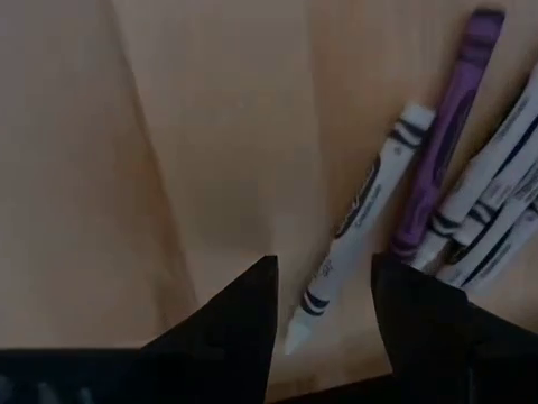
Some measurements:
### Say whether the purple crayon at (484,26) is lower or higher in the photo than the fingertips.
Higher

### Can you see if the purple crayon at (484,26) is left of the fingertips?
No

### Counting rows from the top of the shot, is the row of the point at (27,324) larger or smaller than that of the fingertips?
Larger

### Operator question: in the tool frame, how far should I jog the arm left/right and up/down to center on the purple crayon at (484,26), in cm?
Right 4.2 cm; up 6.8 cm

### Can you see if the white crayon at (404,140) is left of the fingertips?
No

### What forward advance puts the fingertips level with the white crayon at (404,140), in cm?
1.5 cm

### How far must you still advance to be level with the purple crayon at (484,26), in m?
0.013 m

